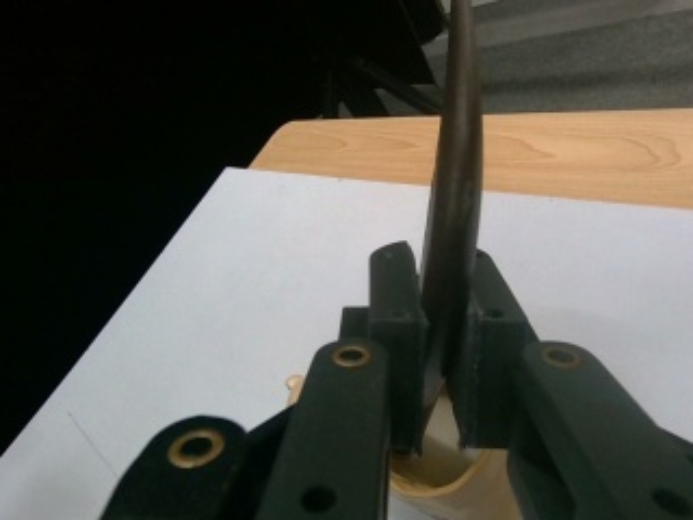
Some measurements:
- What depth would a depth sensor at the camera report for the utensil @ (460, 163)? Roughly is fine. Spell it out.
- seventy-six millimetres
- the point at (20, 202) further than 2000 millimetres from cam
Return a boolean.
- false
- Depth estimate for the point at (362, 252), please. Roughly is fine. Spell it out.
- three hundred sixty-one millimetres
